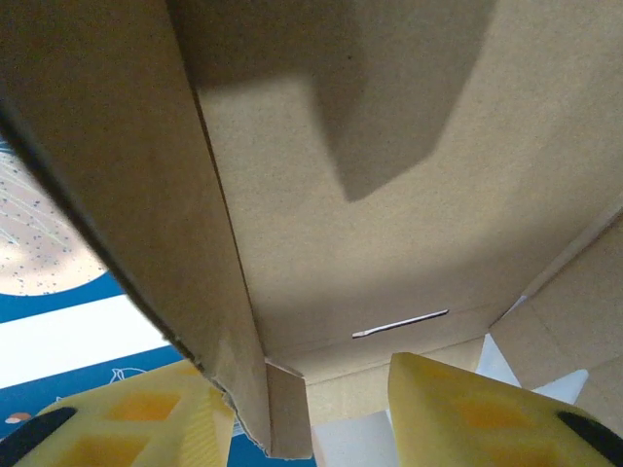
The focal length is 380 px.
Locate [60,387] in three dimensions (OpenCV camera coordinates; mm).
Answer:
(-339, 210, 516)

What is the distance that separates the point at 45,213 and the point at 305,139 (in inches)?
12.52

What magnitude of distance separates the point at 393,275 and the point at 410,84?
0.086 metres

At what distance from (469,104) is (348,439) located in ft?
2.318

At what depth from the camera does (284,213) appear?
12.5 centimetres

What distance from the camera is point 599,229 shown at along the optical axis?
172 millimetres

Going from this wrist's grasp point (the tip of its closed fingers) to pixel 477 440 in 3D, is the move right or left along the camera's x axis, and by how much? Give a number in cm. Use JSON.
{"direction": "right", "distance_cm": 2.4}

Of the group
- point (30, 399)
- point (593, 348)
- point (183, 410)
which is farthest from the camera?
point (30, 399)

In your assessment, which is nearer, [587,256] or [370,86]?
[370,86]

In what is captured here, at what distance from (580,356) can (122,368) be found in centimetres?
52.9

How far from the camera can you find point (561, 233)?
17.5 cm

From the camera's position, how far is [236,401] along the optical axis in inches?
3.58

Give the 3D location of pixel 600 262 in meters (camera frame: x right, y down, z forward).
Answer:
(0.133, 0.013, 0.173)

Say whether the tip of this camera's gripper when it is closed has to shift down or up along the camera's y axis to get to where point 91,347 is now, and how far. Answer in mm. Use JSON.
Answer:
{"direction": "down", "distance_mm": 109}

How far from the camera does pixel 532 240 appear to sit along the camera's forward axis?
0.569 feet

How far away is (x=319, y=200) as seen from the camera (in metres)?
0.123

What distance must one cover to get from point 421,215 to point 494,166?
0.094ft

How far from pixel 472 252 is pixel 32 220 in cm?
35.1

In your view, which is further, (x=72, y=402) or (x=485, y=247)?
(x=485, y=247)

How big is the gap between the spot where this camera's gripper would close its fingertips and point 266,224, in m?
0.051

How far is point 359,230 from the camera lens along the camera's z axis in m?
0.136

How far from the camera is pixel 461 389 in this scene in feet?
0.235

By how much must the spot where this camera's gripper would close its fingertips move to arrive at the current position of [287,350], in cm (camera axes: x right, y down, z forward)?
(-1.3, 2.7, 10.4)

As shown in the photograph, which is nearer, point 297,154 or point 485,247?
point 297,154

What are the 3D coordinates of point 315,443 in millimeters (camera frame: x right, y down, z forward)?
(11, 376, 681)

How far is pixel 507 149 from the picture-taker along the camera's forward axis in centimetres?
12.3

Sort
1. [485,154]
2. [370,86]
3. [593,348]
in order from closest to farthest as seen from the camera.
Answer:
[370,86], [485,154], [593,348]
